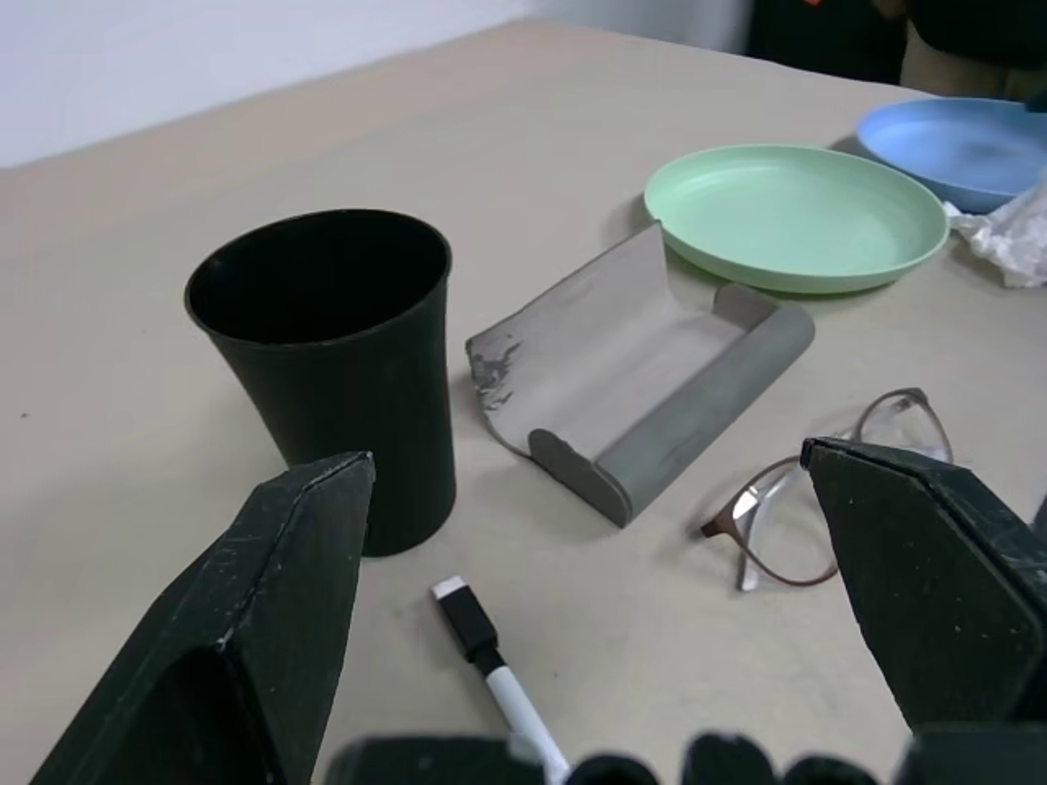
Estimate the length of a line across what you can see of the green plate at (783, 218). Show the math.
Real size ≈ 17.8 cm
Endpoints: (649, 210), (947, 228)
Apparent size = √((947 − 649)² + (228 − 210)²) = 299 px
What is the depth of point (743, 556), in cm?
24.6
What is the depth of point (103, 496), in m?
0.273
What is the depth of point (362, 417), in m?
0.195
